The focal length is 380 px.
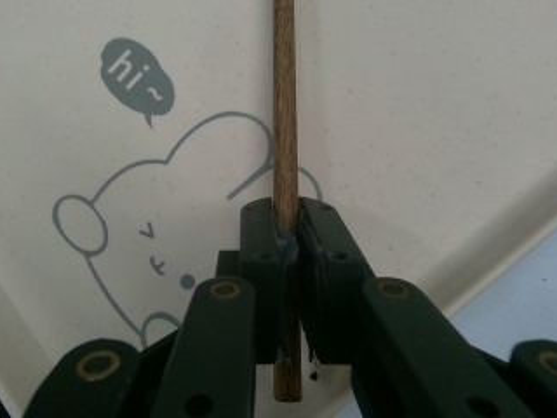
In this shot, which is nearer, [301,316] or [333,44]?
[301,316]

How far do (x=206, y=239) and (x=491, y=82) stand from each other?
10.2 centimetres

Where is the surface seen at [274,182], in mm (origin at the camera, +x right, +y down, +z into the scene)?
(-1, -8, 110)

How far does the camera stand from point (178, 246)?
0.118m

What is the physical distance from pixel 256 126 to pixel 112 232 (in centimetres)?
5.8

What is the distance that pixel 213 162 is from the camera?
0.121 meters

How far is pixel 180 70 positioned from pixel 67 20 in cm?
4.6

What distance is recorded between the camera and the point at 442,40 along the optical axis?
124 millimetres

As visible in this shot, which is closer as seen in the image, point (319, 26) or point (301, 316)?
point (301, 316)

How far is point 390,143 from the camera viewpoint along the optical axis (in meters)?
0.120

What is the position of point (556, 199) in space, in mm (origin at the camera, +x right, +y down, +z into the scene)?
(83, -3, 118)

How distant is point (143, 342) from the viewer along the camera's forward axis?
0.115 metres

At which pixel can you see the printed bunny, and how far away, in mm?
[147,253], 118 mm

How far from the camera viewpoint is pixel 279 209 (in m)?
0.095

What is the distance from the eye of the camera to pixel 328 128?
121mm

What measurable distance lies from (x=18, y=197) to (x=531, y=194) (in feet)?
0.532

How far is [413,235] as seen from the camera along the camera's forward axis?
0.385 feet
